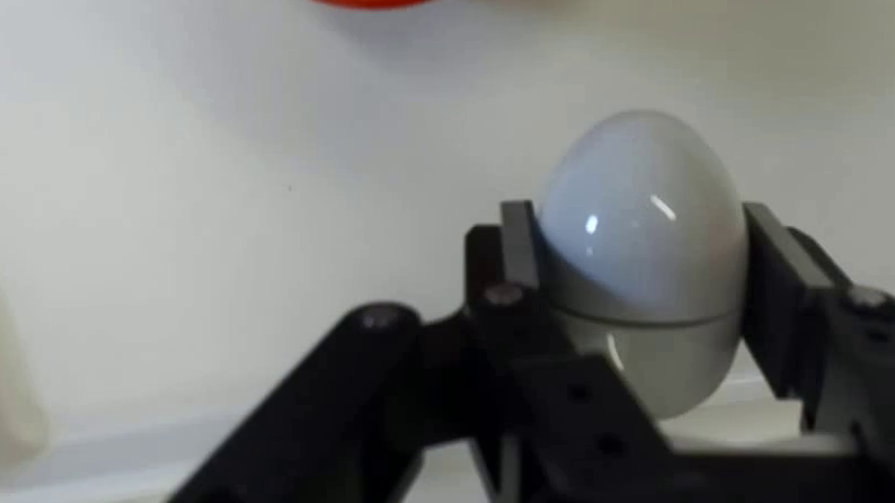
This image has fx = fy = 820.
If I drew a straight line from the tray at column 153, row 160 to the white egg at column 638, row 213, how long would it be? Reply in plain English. approx 207 mm
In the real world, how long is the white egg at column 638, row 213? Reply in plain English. About 59 mm.
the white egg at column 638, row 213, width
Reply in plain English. Probably around 38 mm.
